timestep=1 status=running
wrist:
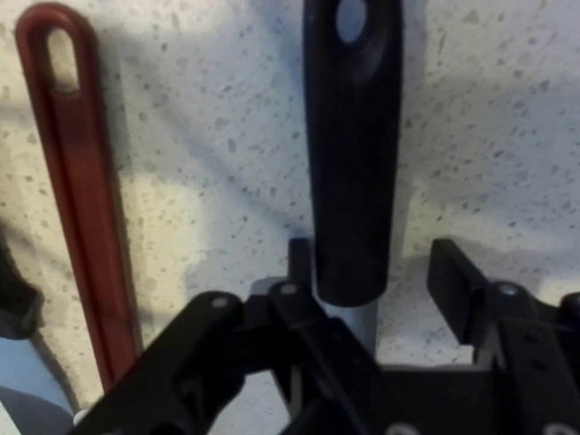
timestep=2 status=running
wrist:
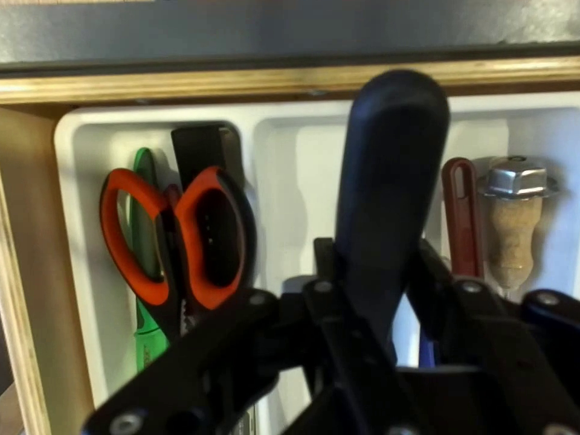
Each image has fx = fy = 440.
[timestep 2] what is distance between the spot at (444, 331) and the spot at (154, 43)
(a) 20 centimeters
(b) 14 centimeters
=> b
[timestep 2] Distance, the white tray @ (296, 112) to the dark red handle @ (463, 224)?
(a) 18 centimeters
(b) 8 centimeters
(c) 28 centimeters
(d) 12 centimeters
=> d
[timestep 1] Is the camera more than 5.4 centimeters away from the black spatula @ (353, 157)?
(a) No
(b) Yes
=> b
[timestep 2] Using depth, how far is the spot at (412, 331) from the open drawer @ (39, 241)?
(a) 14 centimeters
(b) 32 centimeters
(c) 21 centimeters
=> c
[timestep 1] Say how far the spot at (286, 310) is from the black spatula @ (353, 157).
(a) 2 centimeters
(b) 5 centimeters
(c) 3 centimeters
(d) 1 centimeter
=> b
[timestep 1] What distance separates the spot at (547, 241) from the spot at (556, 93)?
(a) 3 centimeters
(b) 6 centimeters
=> b
